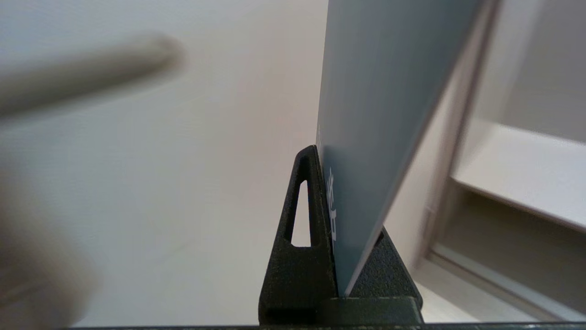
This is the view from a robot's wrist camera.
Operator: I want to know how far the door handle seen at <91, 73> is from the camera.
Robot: Approximately 16.3 cm.
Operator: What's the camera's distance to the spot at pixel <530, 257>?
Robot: Approximately 104.0 cm.
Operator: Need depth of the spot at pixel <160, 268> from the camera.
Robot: Approximately 24.6 cm.
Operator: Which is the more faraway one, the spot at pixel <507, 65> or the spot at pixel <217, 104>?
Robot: The spot at pixel <507, 65>.
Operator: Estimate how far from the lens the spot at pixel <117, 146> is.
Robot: Approximately 18.8 cm.
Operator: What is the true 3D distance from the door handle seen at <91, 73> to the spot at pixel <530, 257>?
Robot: Approximately 134.3 cm.
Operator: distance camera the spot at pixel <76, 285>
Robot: Approximately 19.7 cm.
